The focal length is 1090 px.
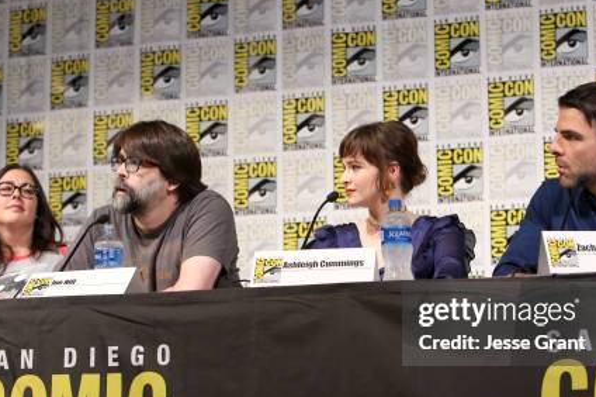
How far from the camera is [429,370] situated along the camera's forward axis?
2022 mm

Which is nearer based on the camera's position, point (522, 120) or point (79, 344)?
point (79, 344)

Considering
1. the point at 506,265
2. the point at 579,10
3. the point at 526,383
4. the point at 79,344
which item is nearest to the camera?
the point at 526,383

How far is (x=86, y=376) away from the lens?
90.1 inches

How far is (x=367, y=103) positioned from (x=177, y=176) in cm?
168

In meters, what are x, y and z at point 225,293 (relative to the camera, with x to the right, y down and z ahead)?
(-0.15, 0.19, 2.22)

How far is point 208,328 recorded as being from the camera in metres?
2.20

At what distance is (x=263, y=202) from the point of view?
4.75 meters

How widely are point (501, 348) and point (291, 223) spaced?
2.74 m

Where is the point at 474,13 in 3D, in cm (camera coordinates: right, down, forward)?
(75, -78, 461)

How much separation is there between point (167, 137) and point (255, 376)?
1.23 meters

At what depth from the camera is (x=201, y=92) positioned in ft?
16.2

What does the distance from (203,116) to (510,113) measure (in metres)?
1.37

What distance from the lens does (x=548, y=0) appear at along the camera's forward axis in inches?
177

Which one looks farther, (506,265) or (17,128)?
(17,128)

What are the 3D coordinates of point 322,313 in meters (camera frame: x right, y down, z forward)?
(0.05, 0.22, 2.13)

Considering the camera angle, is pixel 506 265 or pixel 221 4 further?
pixel 221 4

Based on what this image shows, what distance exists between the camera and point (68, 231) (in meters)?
5.05

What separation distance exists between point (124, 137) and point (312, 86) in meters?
1.69

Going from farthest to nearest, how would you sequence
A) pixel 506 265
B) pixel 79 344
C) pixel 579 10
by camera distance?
1. pixel 579 10
2. pixel 506 265
3. pixel 79 344

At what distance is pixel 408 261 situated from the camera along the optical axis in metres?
2.72

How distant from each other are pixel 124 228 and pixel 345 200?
5.21ft

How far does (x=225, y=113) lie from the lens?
4881 mm
